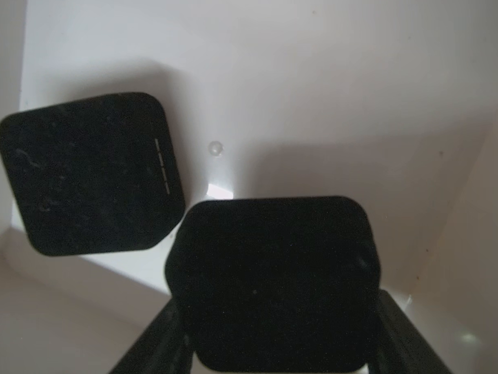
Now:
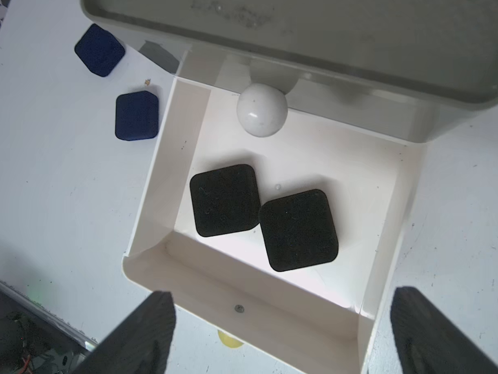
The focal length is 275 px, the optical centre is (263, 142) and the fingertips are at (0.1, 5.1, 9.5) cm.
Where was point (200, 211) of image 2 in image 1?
[30, 204]
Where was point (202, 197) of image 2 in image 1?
[29, 172]
